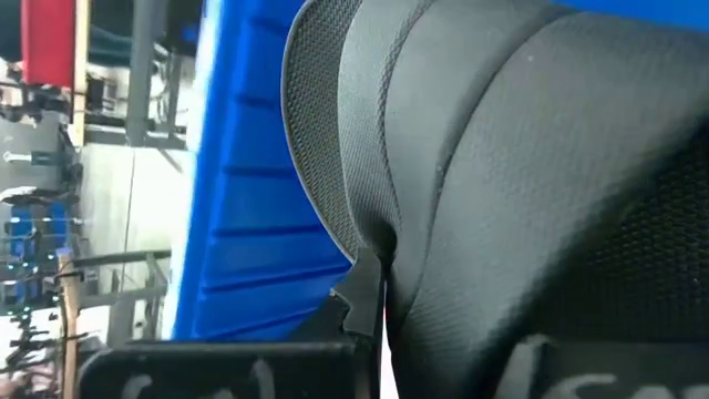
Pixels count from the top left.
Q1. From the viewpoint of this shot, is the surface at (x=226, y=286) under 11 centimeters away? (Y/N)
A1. N.

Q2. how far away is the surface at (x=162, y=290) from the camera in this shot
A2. 298.1 centimeters.

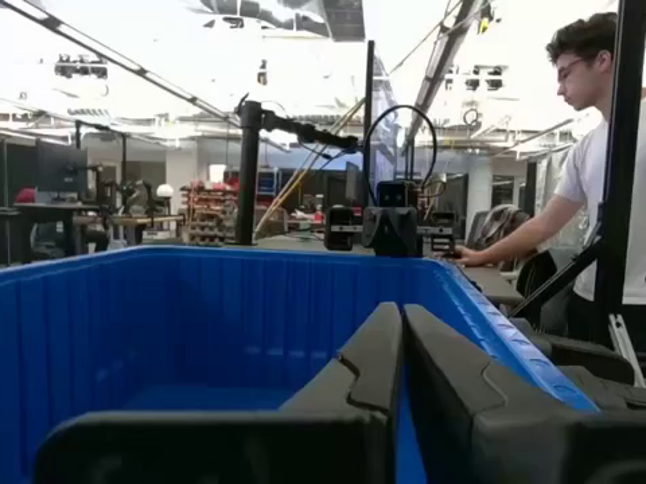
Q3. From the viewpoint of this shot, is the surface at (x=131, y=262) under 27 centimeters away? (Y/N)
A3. N.

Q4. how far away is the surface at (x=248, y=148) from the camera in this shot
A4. 120.7 centimeters.

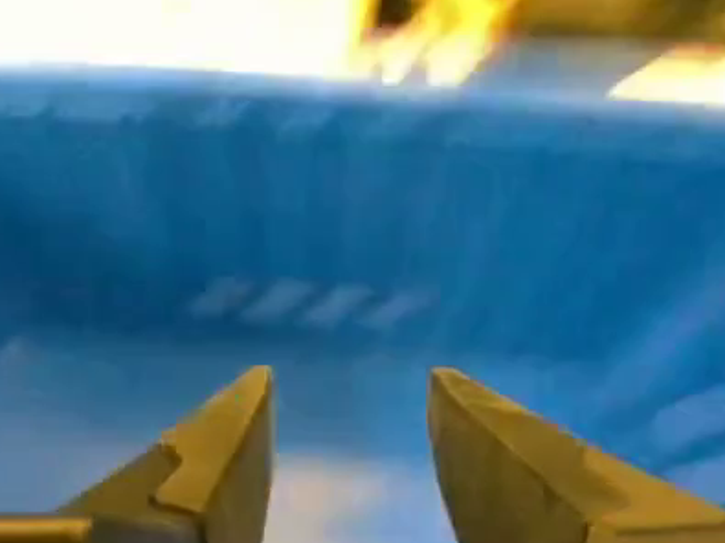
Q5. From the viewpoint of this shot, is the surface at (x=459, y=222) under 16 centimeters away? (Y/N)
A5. N.

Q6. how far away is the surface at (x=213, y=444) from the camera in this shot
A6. 7.1 centimeters.

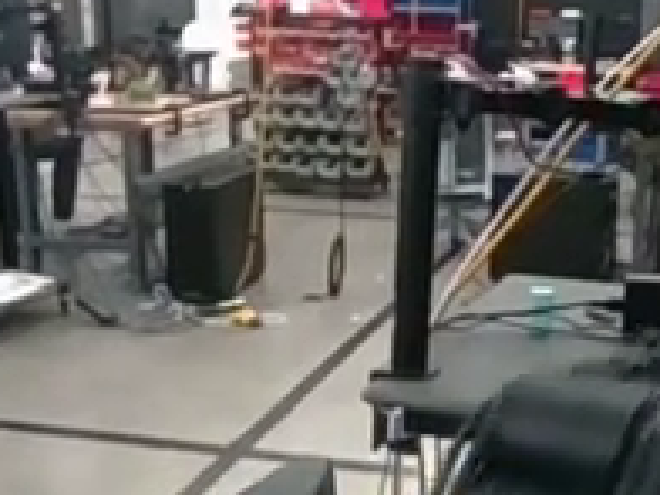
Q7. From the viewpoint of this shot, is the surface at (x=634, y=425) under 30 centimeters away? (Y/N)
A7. N.

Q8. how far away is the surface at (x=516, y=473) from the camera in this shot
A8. 46.1 centimeters.

